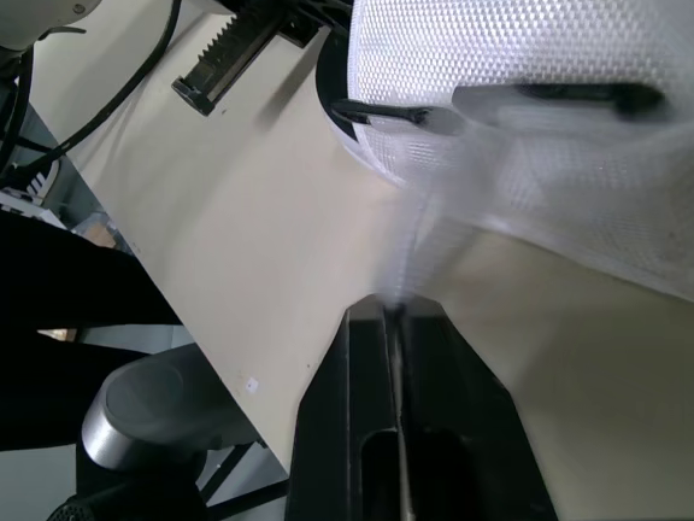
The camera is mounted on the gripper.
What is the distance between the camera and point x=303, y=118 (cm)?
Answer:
Approx. 19.1 centimetres.
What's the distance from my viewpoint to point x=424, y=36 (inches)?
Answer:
Approx. 3.6 inches.
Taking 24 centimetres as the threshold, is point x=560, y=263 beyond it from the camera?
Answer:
No.
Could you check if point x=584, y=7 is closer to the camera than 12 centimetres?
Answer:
Yes.
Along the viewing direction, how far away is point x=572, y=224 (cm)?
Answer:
Approx. 9.5 centimetres.
